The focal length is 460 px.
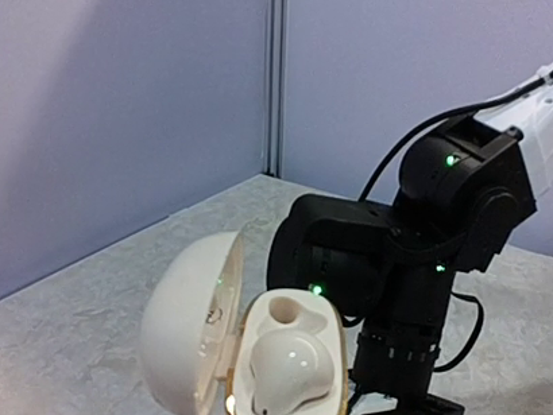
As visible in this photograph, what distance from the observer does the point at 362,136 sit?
886 millimetres

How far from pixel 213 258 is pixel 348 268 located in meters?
0.19

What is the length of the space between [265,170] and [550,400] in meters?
0.75

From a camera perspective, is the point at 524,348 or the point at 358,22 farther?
the point at 358,22

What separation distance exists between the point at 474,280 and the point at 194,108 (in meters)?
0.54

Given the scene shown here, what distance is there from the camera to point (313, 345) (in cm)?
8.1

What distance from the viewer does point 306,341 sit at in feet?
0.27

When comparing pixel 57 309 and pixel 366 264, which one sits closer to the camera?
pixel 366 264

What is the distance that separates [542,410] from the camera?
38.6 centimetres

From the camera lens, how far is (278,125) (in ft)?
3.24

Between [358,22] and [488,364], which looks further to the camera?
[358,22]

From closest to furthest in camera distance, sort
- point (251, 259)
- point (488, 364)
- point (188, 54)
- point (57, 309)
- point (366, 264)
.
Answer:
point (366, 264)
point (488, 364)
point (57, 309)
point (251, 259)
point (188, 54)

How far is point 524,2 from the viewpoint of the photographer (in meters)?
0.62

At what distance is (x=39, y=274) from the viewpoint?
0.60 metres

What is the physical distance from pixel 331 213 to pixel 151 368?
19.6 cm

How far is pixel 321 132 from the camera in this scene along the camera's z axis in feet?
3.08

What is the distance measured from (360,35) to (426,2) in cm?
14.6

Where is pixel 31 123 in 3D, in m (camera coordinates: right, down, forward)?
(-0.318, -0.109, 0.531)

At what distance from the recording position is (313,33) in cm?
86.8

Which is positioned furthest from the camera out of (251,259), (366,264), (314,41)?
(314,41)

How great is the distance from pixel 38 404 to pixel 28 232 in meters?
0.27

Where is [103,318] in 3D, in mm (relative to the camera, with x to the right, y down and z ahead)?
(-209, 134, 516)

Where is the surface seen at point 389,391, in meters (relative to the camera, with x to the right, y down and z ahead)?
(0.074, 0.121, 0.280)
